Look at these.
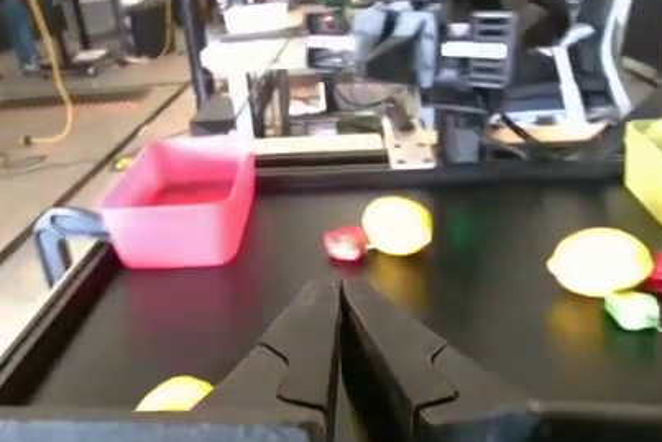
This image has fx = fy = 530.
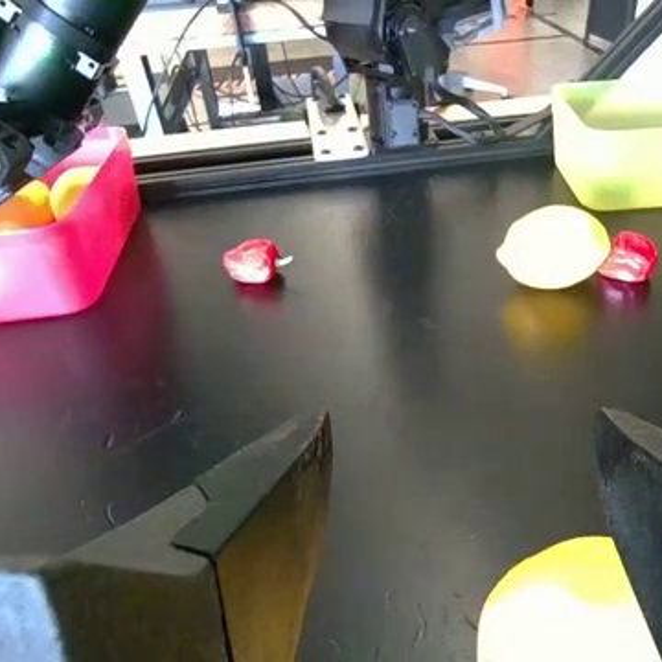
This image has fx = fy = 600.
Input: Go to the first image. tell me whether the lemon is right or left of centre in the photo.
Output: left
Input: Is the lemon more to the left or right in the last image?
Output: right
